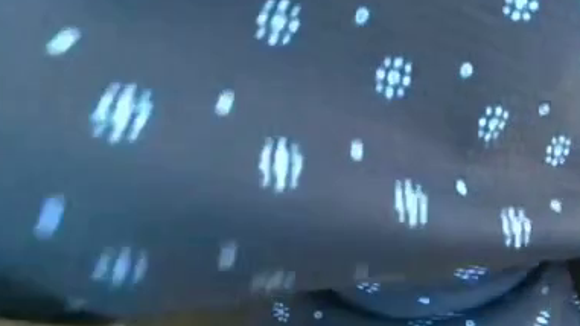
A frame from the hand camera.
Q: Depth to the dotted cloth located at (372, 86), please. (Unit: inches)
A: That's 2.8 inches.
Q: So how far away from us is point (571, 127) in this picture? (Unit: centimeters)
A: I'd estimate 7.4 centimeters.
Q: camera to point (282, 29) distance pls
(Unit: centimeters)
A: About 6.6 centimeters from the camera.
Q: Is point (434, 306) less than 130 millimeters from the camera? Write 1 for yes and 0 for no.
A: 1
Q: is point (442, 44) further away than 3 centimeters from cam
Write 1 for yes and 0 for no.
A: 1
